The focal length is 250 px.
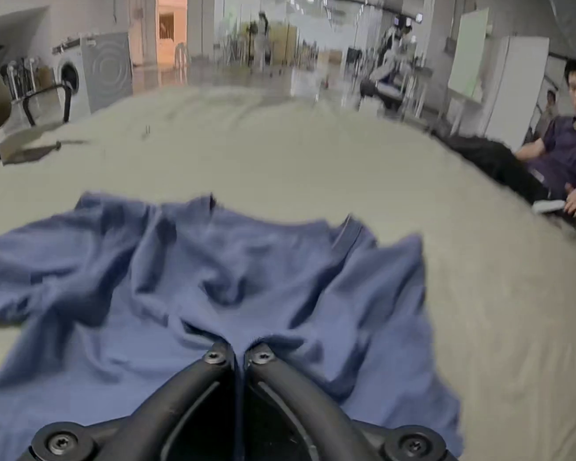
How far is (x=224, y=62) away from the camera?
208.14 inches

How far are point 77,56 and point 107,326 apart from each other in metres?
2.391

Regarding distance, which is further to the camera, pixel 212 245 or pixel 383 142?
pixel 383 142

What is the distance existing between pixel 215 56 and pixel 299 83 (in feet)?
9.730

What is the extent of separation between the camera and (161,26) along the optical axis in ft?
15.475

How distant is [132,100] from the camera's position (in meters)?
0.666

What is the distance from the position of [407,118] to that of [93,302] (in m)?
4.212

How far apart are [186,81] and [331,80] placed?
3.060 m

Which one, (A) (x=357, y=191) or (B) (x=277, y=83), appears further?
(B) (x=277, y=83)

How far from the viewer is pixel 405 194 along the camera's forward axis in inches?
16.11

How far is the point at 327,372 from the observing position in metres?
0.147

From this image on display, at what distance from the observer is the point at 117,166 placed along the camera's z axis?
33.5 centimetres

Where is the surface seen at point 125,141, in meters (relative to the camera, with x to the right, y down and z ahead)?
(-0.319, -0.182, 0.408)

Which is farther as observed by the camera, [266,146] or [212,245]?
[266,146]

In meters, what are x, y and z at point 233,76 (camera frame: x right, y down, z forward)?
(-0.937, -2.988, 4.202)

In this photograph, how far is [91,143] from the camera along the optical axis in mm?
395

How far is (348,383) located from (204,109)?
675 mm

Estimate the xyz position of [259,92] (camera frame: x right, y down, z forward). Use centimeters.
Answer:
(-9.1, -51.9, 84.9)

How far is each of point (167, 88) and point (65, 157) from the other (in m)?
0.624

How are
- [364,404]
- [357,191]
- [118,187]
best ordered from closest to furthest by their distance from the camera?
[364,404] → [118,187] → [357,191]

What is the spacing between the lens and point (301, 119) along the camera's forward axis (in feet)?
2.079

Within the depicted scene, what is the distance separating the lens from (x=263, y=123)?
0.558 metres

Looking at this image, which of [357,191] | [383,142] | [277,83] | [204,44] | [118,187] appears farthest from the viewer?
[204,44]
